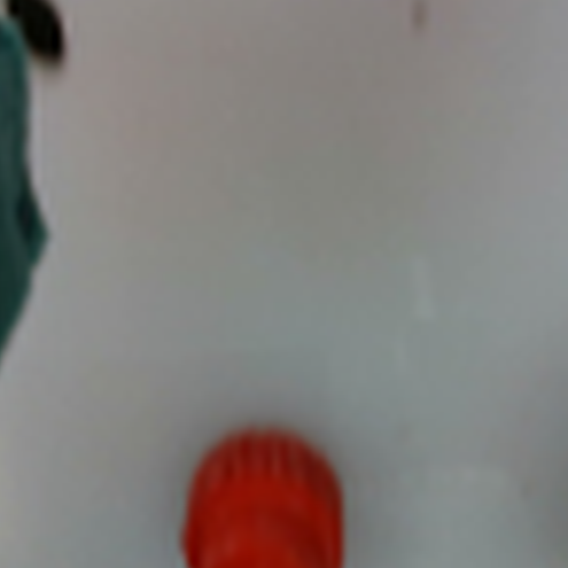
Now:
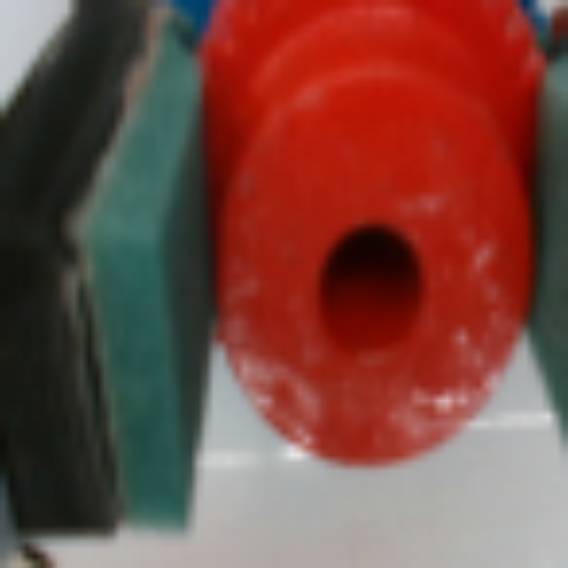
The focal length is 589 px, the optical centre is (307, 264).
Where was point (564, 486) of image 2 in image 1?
out of view
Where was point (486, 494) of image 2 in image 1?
out of view
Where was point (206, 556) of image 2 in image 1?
out of view
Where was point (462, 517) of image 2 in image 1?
out of view
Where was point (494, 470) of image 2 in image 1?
out of view
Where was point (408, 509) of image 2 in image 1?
out of view
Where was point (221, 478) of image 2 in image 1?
out of view
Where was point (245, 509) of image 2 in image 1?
out of view
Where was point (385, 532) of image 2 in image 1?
out of view
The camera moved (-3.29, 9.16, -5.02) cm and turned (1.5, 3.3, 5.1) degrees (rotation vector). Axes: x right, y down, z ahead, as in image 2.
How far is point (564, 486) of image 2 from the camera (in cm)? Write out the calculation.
Match in image 1: out of view, so can't triangulate
Depth ≈ 35.6 cm
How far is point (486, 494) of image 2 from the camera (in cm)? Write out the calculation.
Match in image 1: out of view, so can't triangulate
Depth ≈ 34.6 cm
